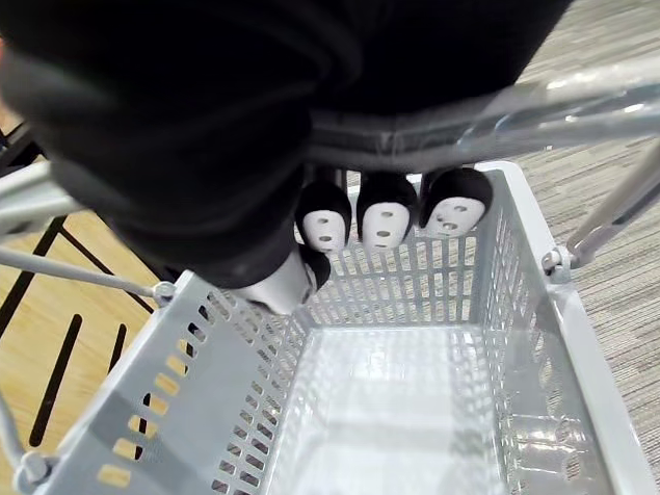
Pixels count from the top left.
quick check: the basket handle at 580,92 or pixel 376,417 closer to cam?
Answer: The basket handle at 580,92.
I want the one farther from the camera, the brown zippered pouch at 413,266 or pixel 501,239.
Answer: Not visible.
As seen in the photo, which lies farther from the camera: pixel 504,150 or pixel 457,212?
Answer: Pixel 457,212.
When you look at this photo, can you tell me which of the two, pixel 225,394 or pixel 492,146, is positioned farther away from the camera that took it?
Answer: Pixel 225,394.
